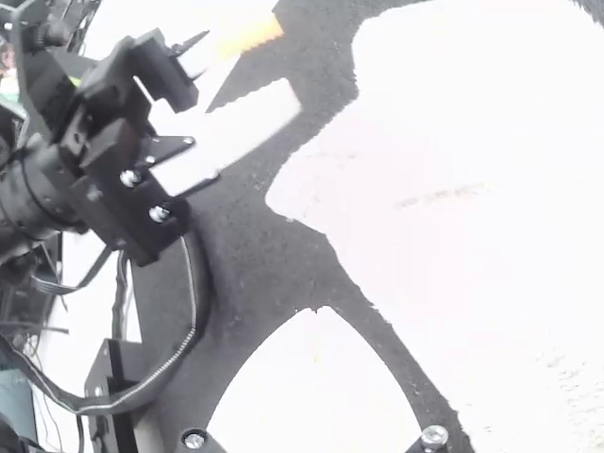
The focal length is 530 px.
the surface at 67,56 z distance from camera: 29 inches
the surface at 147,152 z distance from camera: 8 inches
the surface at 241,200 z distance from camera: 14 inches
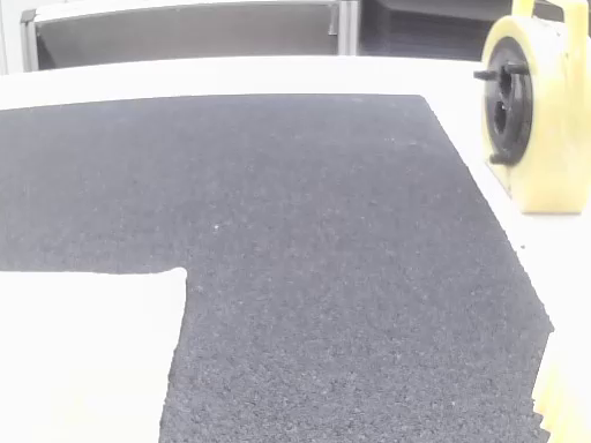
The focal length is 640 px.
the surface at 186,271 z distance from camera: 19 inches
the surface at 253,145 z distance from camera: 27 inches
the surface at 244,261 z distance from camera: 19 inches
